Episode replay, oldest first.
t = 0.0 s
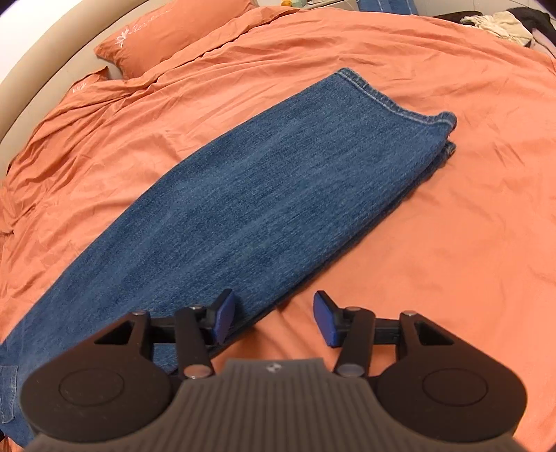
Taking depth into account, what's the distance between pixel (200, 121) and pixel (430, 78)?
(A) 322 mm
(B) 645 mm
A
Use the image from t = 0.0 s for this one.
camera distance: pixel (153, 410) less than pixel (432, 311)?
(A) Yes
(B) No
A
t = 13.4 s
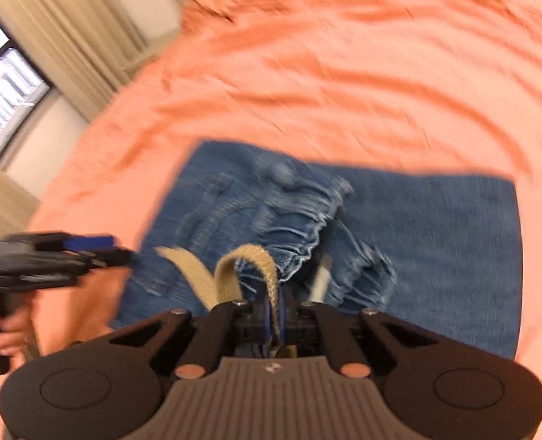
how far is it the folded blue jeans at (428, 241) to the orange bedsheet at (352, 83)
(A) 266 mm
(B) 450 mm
A
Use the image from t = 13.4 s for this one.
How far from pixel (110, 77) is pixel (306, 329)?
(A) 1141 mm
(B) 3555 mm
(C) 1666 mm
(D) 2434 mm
C
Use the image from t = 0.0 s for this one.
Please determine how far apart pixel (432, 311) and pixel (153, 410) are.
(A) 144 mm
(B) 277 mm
A
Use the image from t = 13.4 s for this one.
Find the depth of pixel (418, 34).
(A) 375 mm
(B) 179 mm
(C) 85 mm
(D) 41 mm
A
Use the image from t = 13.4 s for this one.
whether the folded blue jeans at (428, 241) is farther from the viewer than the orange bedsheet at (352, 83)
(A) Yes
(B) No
B
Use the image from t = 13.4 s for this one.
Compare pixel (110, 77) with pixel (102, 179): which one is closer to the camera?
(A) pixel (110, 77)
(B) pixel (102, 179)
B
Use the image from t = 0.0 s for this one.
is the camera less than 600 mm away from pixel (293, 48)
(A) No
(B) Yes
B
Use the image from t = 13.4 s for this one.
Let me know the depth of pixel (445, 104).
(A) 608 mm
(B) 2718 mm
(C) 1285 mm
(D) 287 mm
D
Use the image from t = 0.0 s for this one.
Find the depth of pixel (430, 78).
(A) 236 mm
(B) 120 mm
A
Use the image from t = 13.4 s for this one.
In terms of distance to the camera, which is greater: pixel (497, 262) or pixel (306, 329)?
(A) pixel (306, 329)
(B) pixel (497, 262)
B
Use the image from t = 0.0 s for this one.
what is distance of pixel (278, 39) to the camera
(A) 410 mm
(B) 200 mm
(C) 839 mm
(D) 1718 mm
A
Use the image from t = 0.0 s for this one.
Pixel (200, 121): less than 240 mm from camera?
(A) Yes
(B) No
B
